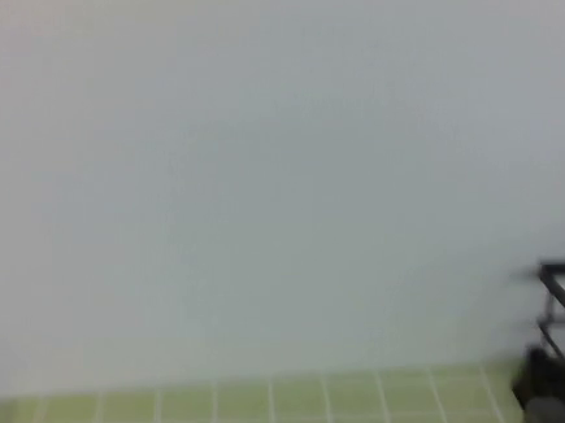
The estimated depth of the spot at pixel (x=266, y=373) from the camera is 27.3 inches.
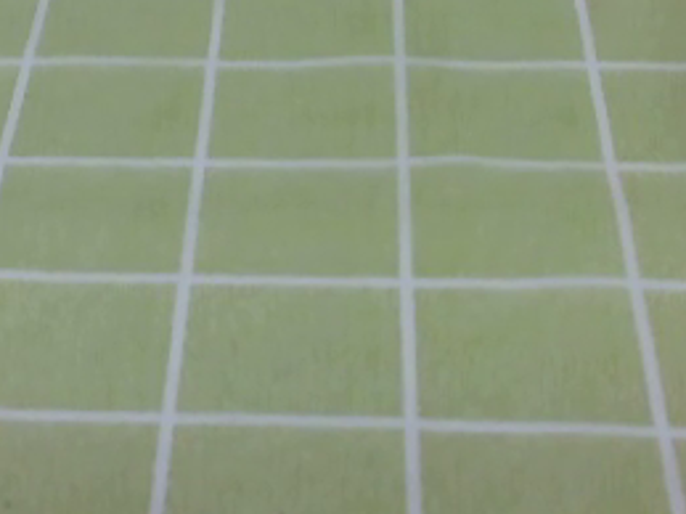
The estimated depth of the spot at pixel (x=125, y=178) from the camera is 15.5 inches.
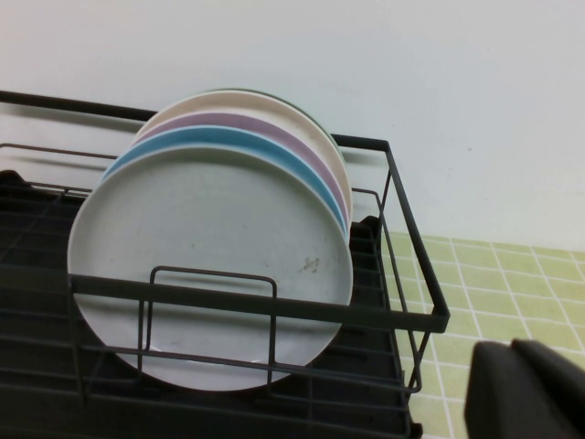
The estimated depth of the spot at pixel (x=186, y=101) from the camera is 15.8 inches.
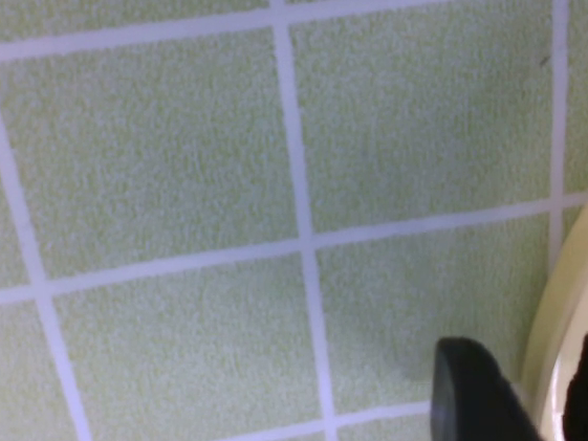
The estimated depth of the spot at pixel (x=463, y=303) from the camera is 5.3 inches.
